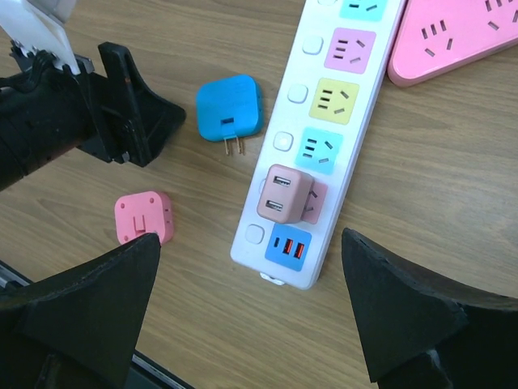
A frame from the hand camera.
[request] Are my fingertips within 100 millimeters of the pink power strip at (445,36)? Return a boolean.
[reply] false
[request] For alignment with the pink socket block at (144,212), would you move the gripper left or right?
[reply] left
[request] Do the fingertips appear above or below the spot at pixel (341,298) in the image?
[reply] above
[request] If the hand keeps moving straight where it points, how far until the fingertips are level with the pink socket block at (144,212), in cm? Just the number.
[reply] 12.4
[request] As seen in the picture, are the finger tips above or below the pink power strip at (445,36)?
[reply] below
